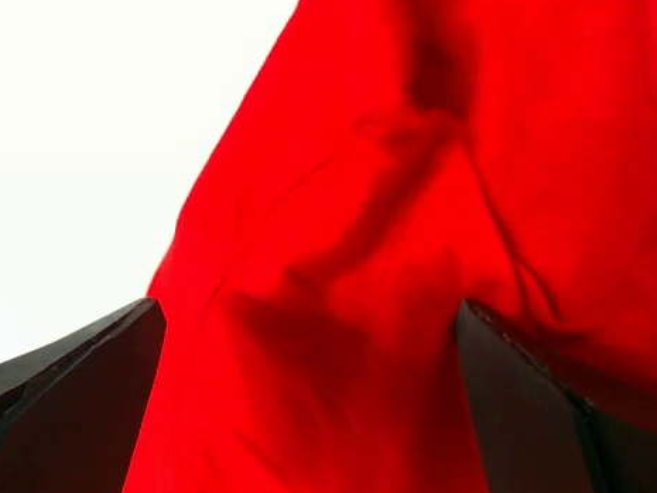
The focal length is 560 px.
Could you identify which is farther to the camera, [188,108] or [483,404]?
[188,108]

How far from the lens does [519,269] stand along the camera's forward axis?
0.134 metres

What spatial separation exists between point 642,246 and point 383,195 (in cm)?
6.5

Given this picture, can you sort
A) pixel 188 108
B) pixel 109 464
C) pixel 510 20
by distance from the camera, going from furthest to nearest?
pixel 188 108
pixel 510 20
pixel 109 464

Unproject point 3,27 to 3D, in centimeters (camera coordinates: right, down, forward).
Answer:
(-18.8, -12.6, 31.9)

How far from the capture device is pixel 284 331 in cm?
17.2

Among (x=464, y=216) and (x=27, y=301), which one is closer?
(x=464, y=216)

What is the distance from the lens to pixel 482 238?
0.455 ft

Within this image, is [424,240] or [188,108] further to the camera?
[188,108]

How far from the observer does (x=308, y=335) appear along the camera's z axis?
168 mm

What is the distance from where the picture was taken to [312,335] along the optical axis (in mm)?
167

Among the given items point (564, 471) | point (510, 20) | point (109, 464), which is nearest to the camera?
point (564, 471)

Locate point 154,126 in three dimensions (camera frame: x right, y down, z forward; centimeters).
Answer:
(-7.3, -5.0, 23.2)

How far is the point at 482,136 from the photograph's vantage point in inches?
5.52

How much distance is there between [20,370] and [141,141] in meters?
0.161

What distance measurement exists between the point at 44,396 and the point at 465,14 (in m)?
0.129

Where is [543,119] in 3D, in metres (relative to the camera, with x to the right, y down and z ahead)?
(0.052, -0.031, 0.132)

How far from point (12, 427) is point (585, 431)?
82 mm

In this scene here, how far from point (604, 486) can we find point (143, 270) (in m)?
0.208

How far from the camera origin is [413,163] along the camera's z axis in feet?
0.490

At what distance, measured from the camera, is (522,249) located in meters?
0.132

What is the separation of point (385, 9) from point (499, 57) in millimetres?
35

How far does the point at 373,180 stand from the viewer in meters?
0.154
